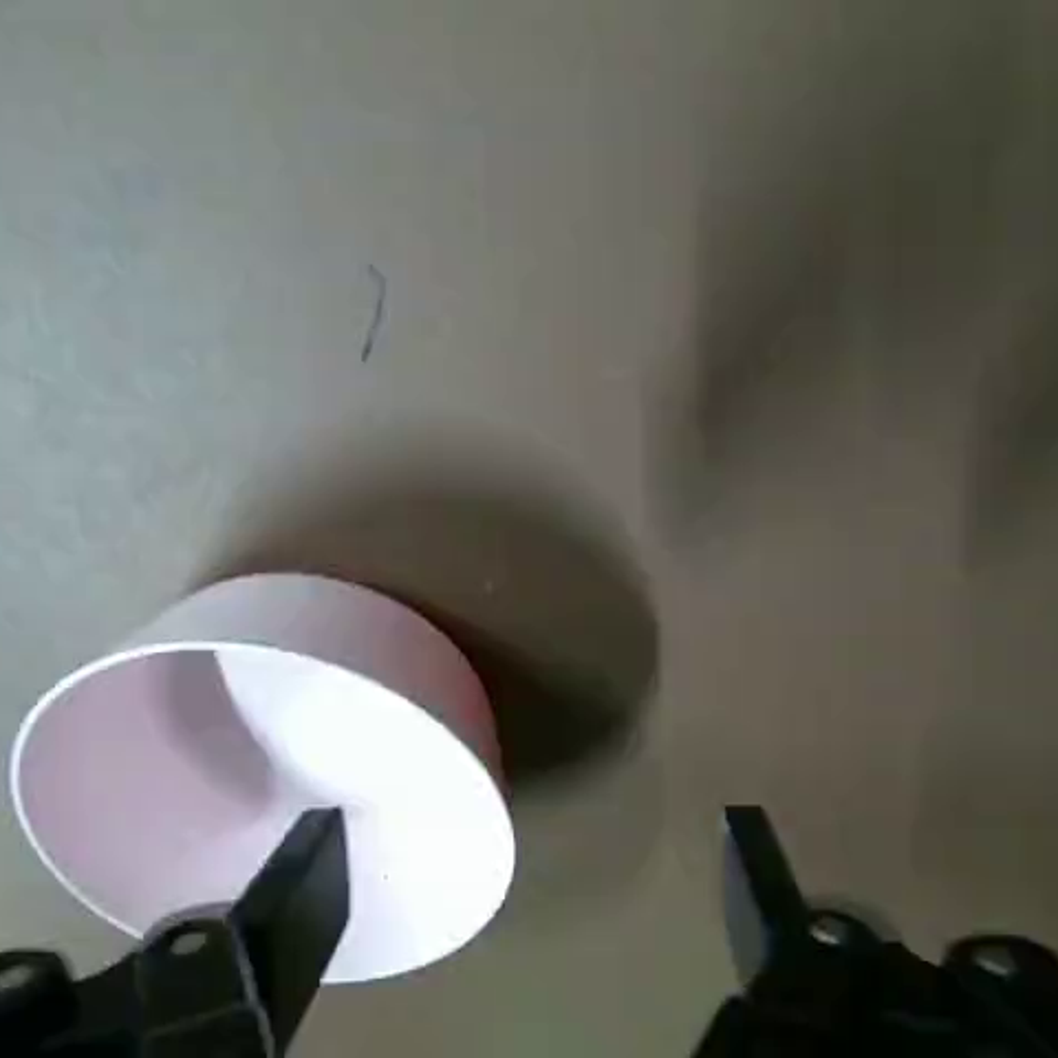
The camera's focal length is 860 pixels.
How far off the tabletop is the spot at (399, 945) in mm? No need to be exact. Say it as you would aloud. Forty millimetres
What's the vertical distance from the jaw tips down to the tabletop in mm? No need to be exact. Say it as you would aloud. Seventy-five millimetres
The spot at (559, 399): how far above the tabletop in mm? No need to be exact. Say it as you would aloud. Zero millimetres
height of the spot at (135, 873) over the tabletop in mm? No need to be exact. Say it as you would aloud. Thirty-five millimetres
